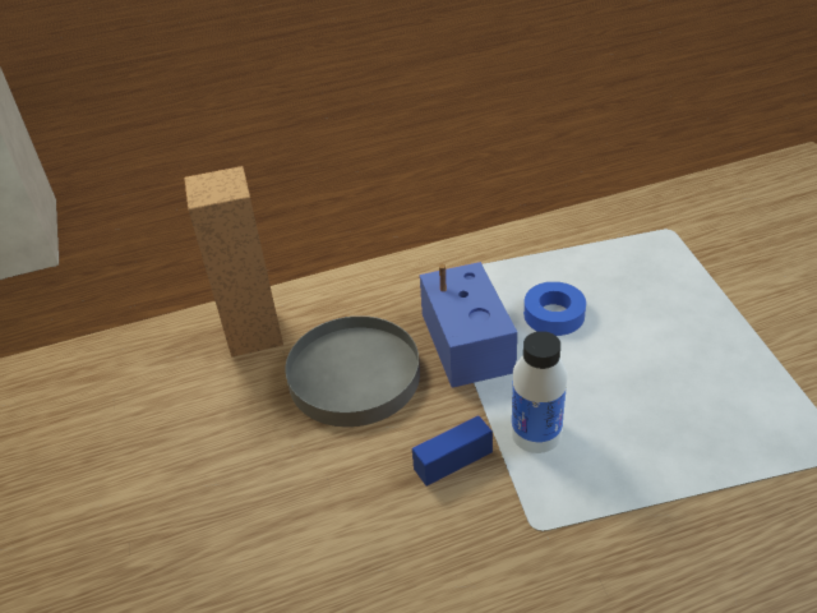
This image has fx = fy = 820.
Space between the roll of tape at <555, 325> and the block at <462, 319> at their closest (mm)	34
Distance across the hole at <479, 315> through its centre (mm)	20
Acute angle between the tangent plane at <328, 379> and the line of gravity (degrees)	90
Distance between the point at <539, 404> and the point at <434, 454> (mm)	96
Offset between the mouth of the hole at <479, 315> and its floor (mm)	4
